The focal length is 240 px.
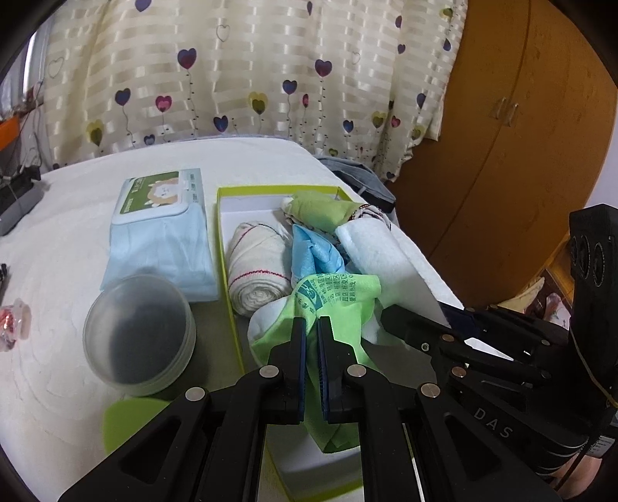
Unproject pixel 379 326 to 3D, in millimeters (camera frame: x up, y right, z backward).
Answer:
(-42, 46, -148)

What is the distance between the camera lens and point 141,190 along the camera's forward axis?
0.157 meters

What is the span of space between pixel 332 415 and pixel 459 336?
82 mm

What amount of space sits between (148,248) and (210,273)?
0.047 meters

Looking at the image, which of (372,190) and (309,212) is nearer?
(309,212)

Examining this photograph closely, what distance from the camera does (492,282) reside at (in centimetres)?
69.0

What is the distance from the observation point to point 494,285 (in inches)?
26.85

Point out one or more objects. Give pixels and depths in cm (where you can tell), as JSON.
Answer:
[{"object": "cream rolled towel", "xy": [259, 267], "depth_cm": 15.5}, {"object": "white table", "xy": [58, 216]}, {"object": "green printed cloth", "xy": [332, 297], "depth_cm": 13.3}, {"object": "white felt strip", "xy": [386, 259], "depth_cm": 15.0}, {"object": "green-rimmed box", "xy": [228, 270], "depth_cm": 16.0}, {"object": "round lidded jar", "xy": [139, 336]}]

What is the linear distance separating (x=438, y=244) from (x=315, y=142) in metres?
0.641

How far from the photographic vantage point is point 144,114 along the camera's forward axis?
41.1 cm

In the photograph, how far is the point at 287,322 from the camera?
120mm

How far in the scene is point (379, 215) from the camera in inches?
6.85

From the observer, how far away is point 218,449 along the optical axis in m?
0.042

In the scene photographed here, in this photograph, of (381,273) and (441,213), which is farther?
(441,213)

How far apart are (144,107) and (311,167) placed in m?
0.477

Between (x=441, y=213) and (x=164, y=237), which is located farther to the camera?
(x=441, y=213)

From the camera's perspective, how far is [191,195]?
0.550ft

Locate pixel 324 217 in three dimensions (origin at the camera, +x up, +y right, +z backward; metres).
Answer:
(0.036, 0.013, -0.190)
